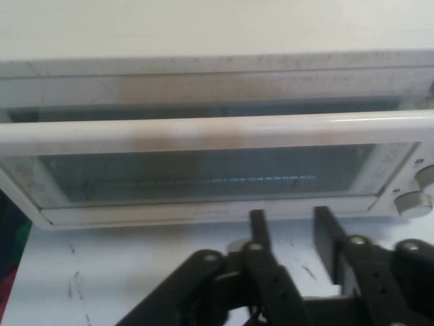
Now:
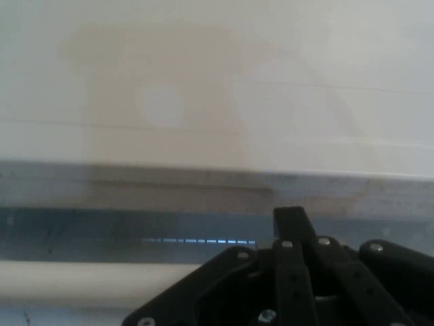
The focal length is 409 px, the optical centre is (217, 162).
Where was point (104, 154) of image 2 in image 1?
[102, 52]
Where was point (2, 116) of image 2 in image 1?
[36, 36]
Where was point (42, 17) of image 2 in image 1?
out of view
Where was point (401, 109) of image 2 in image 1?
[312, 10]
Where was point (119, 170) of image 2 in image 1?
[113, 63]
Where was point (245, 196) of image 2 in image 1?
[204, 82]
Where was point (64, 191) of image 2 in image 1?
[80, 88]
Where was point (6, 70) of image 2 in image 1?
[37, 11]
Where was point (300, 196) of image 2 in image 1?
[243, 78]
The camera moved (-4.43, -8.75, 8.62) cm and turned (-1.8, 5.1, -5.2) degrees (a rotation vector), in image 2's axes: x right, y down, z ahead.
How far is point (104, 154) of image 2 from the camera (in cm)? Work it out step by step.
Same point in image 1: (102, 52)
Lens distortion: small
Without the rotation = (102, 52) rotated by (1.8, -5.1, 5.2) degrees = (72, 23)
Shift in y = 23 − 154 = -131 px
Pixels from centre = 23 − 162 = -139 px
Depth = (focal length × move down − pixels from centre × move ahead) ÷ shift = (409 × (-8.75) − (-139) × 8.62) ÷ (-131) = (-3578.75 − (-1198.18)) ÷ (-131) = -2380.57 ÷ (-131) = 18.2 cm
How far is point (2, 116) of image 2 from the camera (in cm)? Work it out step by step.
Same point in image 1: (36, 36)
Lens distortion: small
Without the rotation = (36, 36) rotated by (1.8, -5.1, 5.2) degrees = (2, -3)
Shift in y = -3 − 116 = -119 px
Pixels from centre = -3 − 162 = -165 px
Depth = (focal length × move down − pixels from centre × move ahead) ÷ shift = (409 × (-8.75) − (-165) × 8.62) ÷ (-119) = (-3578.75 − (-1422.3)) ÷ (-119) = -2156.45 ÷ (-119) = 18.1 cm
